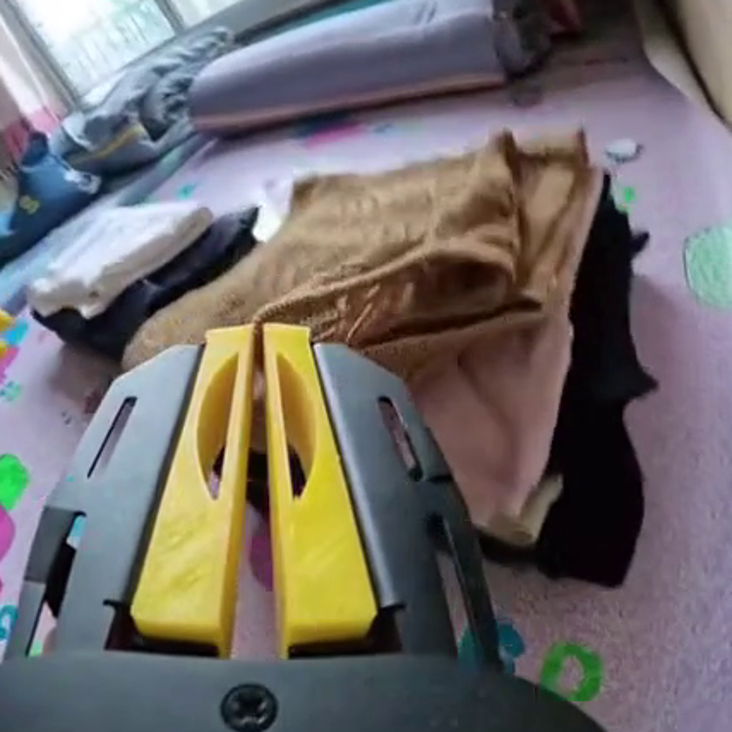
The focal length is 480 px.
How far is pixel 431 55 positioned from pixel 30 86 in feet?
8.588

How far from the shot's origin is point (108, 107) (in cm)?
134.6

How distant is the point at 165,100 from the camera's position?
1396 millimetres

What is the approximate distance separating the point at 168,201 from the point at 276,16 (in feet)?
3.206

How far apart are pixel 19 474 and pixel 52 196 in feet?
3.631

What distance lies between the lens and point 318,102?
1206mm

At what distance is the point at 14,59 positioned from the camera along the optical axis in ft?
6.538

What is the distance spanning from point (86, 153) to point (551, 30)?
61.33 inches

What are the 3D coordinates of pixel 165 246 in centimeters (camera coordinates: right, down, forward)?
(-33.9, -20.7, 75.9)

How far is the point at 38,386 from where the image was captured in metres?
0.838

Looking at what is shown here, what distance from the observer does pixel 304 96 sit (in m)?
1.207

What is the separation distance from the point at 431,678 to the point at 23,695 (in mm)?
49

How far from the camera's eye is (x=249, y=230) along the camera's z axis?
2.672 feet

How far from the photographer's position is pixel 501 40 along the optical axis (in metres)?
0.938

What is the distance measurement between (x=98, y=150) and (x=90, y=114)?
0.664 ft

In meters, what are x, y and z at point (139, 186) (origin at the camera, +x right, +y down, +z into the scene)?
(-0.709, -0.582, 1.359)

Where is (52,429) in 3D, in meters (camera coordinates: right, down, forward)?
(-0.544, 0.122, 0.725)

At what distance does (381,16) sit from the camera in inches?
42.68
